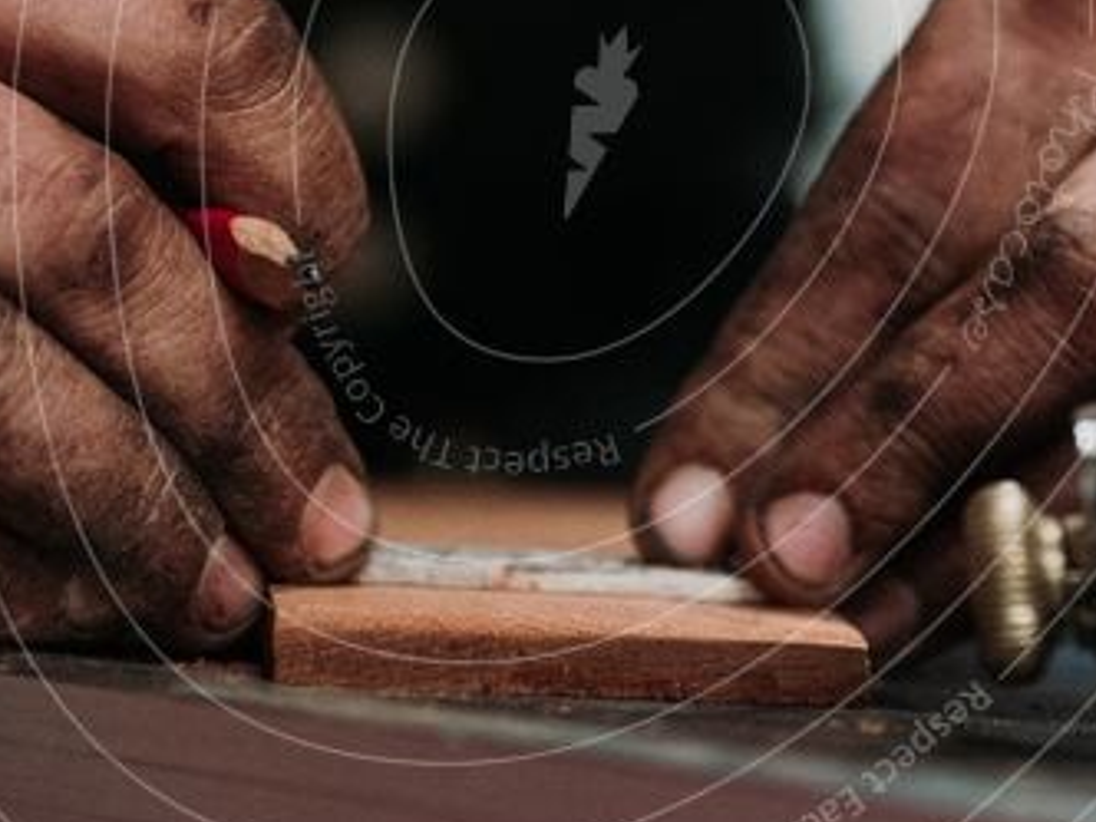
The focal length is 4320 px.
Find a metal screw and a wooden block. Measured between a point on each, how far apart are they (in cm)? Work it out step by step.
Metal screw: at (1018, 576), depth ≈ 51.1 cm
Wooden block: at (559, 648), depth ≈ 52.7 cm
Gap in the image plane ≈ 5.5 cm
Depth gap = 52.7 − 51.1 = 1.6 cm
Total distance = √(gap in the image plane² + depth gap²) = √(5.5² + 1.6²) = 5.7 cm
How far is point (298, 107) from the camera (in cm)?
56.6
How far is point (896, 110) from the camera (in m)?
0.631
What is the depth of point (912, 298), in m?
0.608
